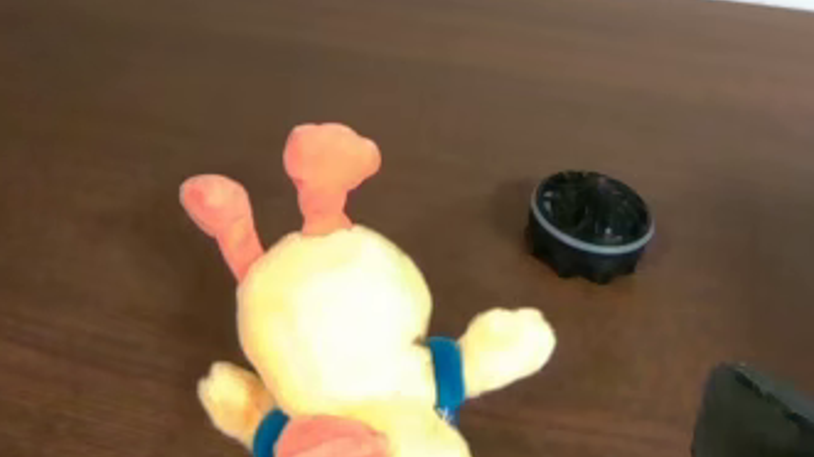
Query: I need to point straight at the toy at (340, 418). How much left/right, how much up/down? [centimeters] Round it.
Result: right 0 / down 10
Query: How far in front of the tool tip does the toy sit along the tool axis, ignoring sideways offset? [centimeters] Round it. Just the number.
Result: 10
